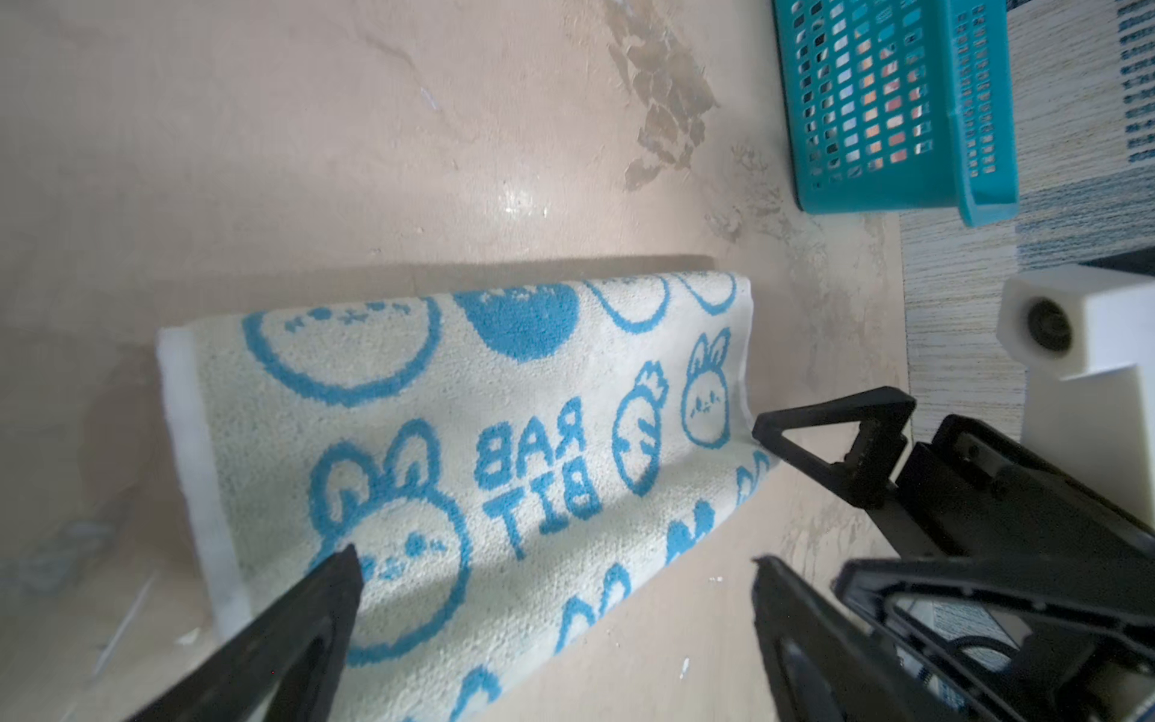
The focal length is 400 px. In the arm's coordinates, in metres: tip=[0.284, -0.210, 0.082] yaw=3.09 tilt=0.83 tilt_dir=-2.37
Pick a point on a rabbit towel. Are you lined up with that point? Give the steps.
Rabbit towel: at (511, 437)
Where the gripper would land if lowered straight down: (457, 526)
Offset right in the image ≈ 0.020 m
Offset up in the image ≈ 0.026 m
Image right, in the arm's axes = (cos(yaw), sin(yaw)) = (cos(3.09), sin(3.09)) = (-0.999, 0.052)
Image up, in the arm's axes = (-sin(yaw), cos(yaw)) = (-0.052, -0.999)
Move = offset right × image right + offset up × image up = 0.020 × (-0.999, 0.052) + 0.026 × (-0.052, -0.999) = (-0.021, -0.025) m
New position = tip + move = (0.284, -0.210) + (-0.021, -0.025) = (0.263, -0.235) m
Length of the move = √((-0.021)² + (-0.025)²) = 0.033 m
Lined up (within 0.02 m)? 0.033 ≥ 0.02, so no
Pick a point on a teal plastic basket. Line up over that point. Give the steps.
Teal plastic basket: at (896, 71)
Where the gripper would land if lowered straight down: (457, 526)
Offset right in the image ≈ 0.267 m
Offset up in the image ≈ 0.238 m
Image right, in the arm's axes = (cos(yaw), sin(yaw)) = (cos(3.09), sin(3.09)) = (-0.999, 0.052)
Image up, in the arm's axes = (-sin(yaw), cos(yaw)) = (-0.052, -0.999)
Move = offset right × image right + offset up × image up = 0.267 × (-0.999, 0.052) + 0.238 × (-0.052, -0.999) = (-0.279, -0.224) m
New position = tip + move = (0.284, -0.210) + (-0.279, -0.224) = (0.005, -0.434) m
Length of the move = √((-0.279)² + (-0.224)²) = 0.358 m
Lined up before the move (within 0.02 m)? 0.358 ≥ 0.02, so no
